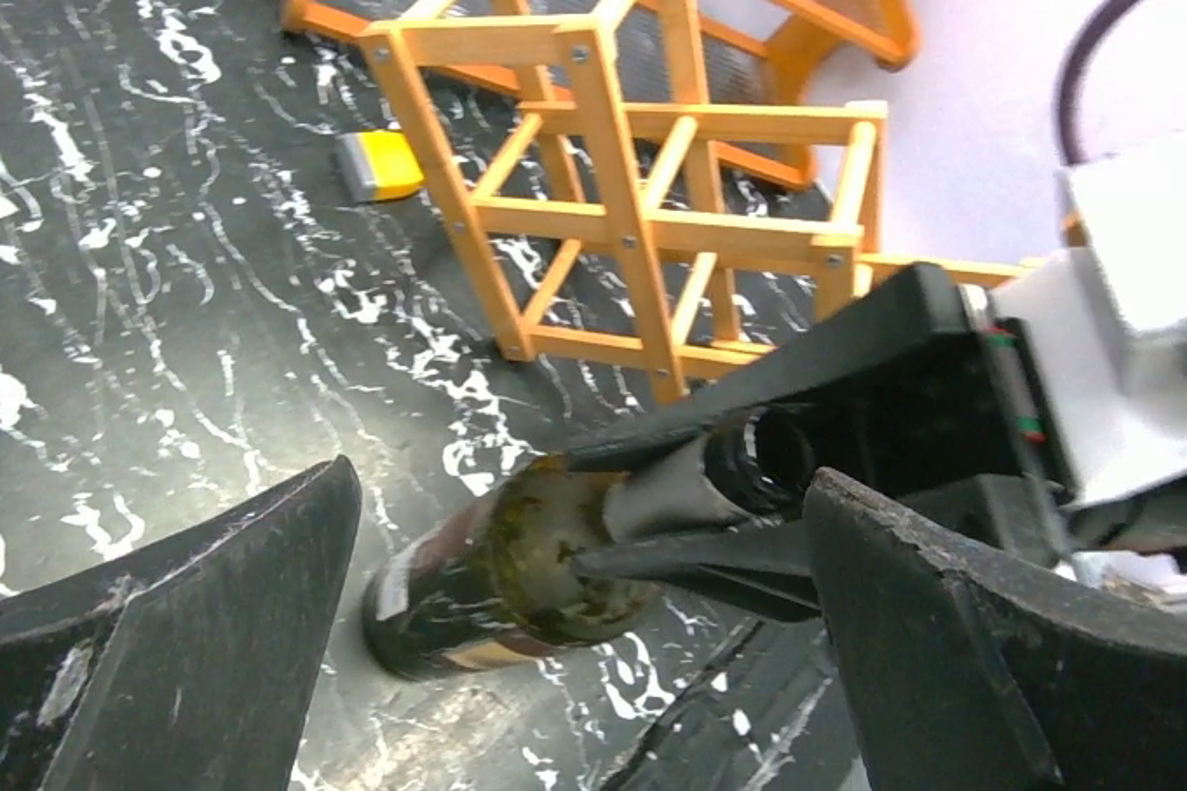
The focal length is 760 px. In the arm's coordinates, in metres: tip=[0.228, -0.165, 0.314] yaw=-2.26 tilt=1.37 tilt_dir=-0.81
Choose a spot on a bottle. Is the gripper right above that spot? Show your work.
Bottle: at (478, 600)
Where the gripper would land: (277, 638)
Gap right in the picture ≈ 0.048 m
Gap up in the picture ≈ 0.002 m
Picture right, in the arm's axes = (cos(yaw), sin(yaw)) = (cos(-2.26), sin(-2.26)) = (-0.636, -0.772)
Picture up, in the arm's axes = (-sin(yaw), cos(yaw)) = (0.772, -0.636)
Move = gap right · picture right + gap up · picture up = 0.048 · (-0.636, -0.772) + 0.002 · (0.772, -0.636) = (-0.029, -0.038) m
Goal = tip + move = (0.228, -0.165) + (-0.029, -0.038) = (0.199, -0.203) m
Distance to move = √((-0.029)² + (-0.038)²) = 0.048 m
Lined up (within 0.02 m)? 0.048 ≥ 0.02, so no
